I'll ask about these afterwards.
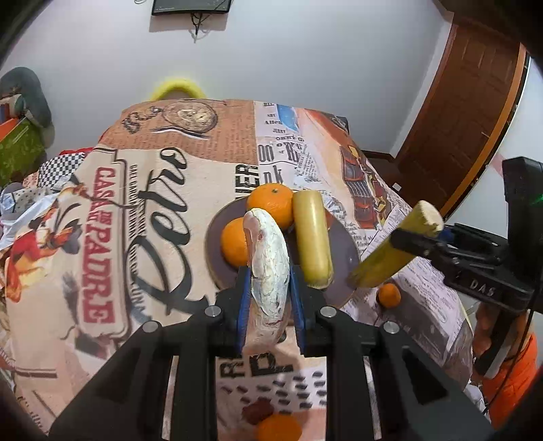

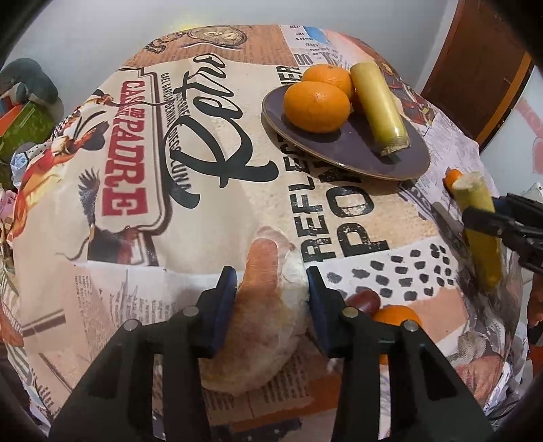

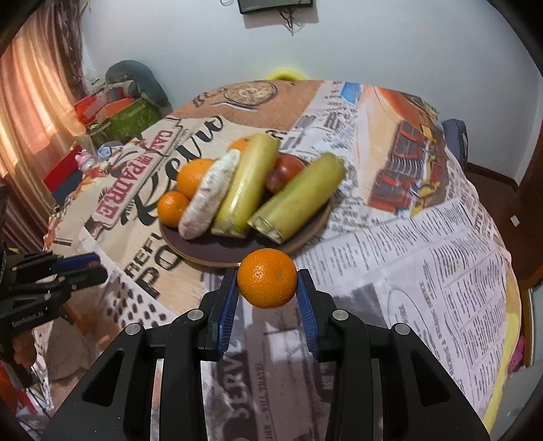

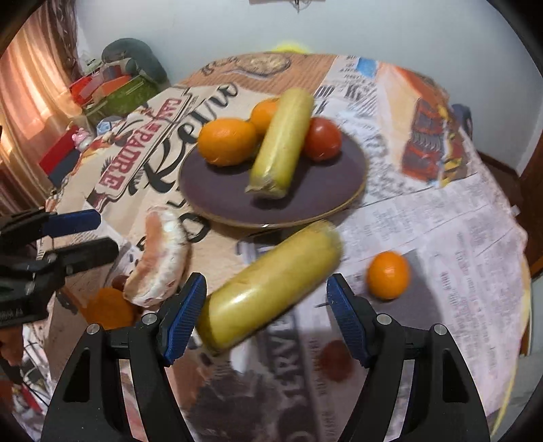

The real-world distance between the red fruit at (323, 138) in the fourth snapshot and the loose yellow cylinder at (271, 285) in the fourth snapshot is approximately 0.144 m.
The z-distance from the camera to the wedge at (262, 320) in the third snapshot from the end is 0.095 m.
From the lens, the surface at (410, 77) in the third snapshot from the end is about 1.373 m away.
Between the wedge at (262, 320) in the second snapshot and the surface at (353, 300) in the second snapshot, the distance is 0.056 m.
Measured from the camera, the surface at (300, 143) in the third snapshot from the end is 0.166 m away.
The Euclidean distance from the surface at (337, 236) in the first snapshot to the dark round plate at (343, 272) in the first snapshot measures 0.058 m.
